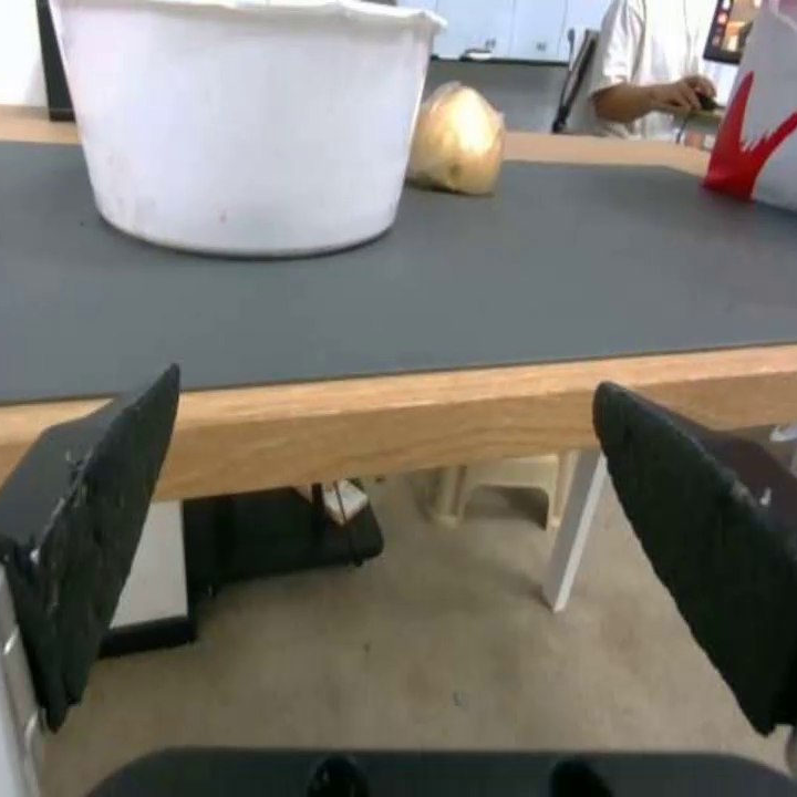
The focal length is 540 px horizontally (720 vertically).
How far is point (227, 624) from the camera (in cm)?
113.7
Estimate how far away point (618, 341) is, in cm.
25.7
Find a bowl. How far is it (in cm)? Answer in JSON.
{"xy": [244, 123], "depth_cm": 25.6}
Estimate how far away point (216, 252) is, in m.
0.289
